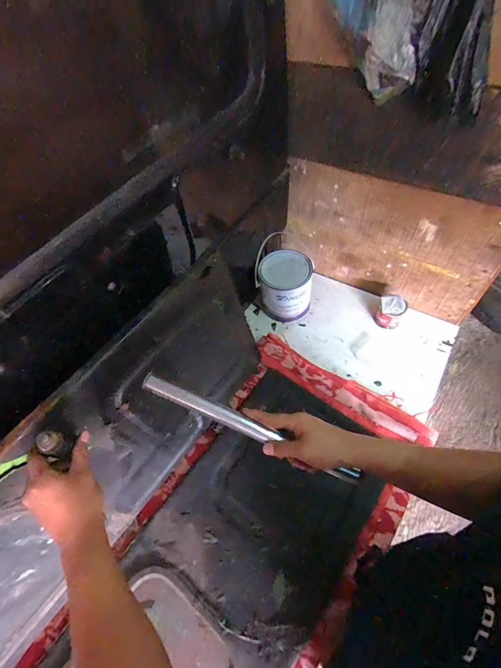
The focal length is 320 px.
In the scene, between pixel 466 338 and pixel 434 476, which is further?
pixel 466 338

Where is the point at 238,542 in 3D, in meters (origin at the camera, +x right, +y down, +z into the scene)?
(-0.024, 0.419, 0.640)

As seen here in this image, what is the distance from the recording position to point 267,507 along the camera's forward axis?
67.4 cm

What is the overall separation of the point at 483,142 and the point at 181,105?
61.3 cm

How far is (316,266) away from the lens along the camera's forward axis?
99.4 cm

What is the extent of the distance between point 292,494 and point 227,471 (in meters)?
0.150

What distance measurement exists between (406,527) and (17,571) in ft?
2.237

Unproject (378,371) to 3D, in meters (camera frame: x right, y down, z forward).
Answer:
(0.331, 0.097, 0.820)

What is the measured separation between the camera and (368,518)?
64.9cm

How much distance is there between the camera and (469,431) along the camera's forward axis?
1.300 metres

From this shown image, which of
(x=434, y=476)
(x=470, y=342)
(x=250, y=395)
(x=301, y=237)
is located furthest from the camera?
(x=470, y=342)

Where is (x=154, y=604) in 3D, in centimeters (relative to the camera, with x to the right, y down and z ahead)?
(-17.8, 50.3, 58.9)

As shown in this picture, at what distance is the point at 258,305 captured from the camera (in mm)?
969

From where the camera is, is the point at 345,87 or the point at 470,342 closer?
the point at 345,87

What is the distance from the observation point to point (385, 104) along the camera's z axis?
57.6 centimetres

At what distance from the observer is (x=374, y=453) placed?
403 mm

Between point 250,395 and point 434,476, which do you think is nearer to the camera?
point 434,476

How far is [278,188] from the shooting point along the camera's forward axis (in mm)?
841

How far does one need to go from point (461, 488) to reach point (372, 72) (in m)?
0.628

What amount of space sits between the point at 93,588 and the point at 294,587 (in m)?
0.440

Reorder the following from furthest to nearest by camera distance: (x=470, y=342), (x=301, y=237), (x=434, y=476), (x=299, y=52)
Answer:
(x=470, y=342) → (x=301, y=237) → (x=299, y=52) → (x=434, y=476)

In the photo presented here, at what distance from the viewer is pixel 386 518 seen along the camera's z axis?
2.106 feet

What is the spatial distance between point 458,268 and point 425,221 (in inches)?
5.78
